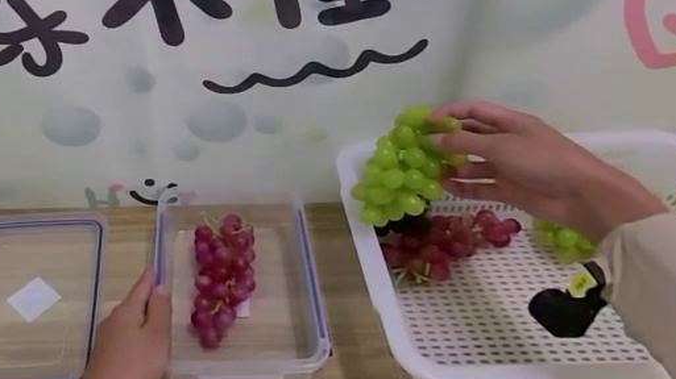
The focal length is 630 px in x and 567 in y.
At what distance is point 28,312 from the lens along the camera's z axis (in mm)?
583

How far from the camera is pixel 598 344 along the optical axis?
1.782 ft

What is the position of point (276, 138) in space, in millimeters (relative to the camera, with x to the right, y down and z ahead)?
(-61, -55, 646)

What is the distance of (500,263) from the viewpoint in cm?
71.0

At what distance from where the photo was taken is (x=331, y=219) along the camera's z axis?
28.32 inches

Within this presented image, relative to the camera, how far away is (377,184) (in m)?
0.537

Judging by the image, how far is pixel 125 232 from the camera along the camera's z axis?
68.3cm

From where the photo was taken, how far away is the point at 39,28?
481 mm

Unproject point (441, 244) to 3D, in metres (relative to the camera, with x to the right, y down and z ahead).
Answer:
(0.093, 0.054, 0.664)

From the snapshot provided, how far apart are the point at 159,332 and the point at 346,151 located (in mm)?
265

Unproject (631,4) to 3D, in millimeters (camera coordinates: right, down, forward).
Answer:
(254, -185, 619)

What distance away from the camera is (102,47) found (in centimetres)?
52.0

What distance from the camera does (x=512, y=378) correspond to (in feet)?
1.699

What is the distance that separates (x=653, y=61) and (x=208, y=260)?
460 millimetres

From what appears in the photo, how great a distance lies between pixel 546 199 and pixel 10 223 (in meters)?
0.519
